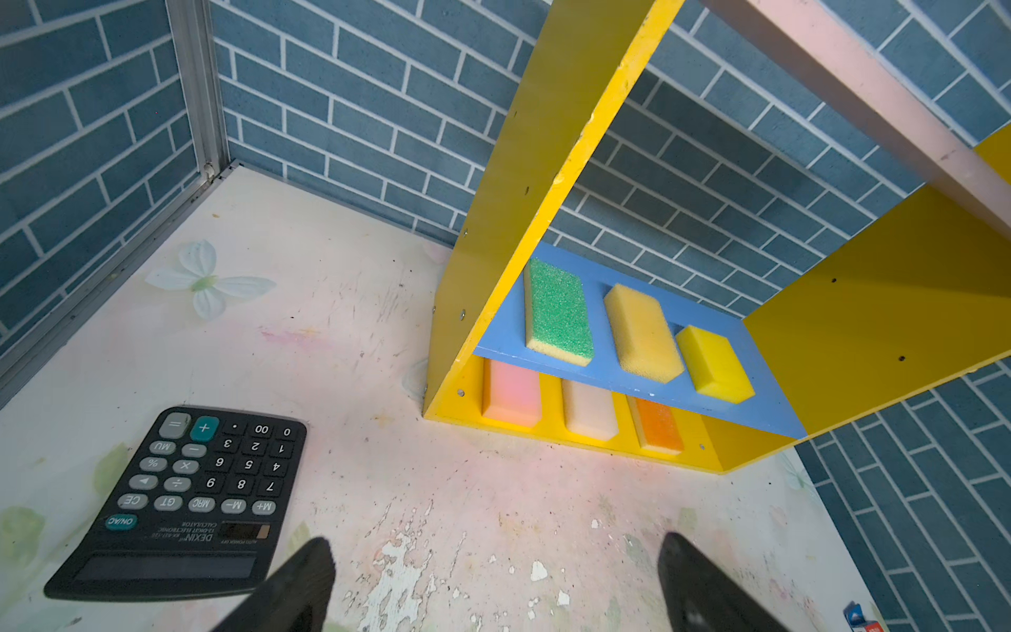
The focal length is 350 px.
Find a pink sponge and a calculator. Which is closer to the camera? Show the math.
Pink sponge: pixel (511, 383), depth ≈ 45.6 cm
Calculator: pixel (180, 538), depth ≈ 26.4 cm
Compare the depths: 26.4 < 45.6
Answer: calculator
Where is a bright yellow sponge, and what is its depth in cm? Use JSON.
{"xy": [717, 374], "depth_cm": 42.1}
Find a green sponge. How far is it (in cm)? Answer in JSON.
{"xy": [559, 336], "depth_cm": 35.1}
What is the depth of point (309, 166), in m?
0.565
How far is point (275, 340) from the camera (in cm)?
40.6
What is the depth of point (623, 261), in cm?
67.5
